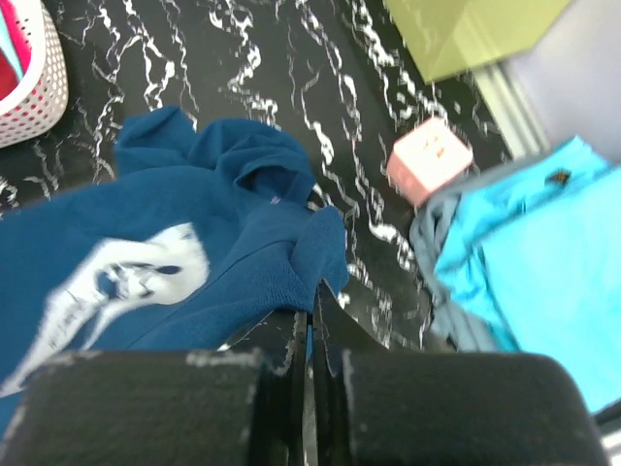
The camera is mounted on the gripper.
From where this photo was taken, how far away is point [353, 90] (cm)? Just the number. 46.6
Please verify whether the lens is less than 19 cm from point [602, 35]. No
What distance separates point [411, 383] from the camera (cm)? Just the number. 3.2
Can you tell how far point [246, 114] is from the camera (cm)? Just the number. 46.1
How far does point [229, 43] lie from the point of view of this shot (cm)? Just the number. 48.0
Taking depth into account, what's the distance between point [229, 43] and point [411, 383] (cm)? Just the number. 53.0
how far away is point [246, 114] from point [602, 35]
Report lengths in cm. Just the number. 39.2
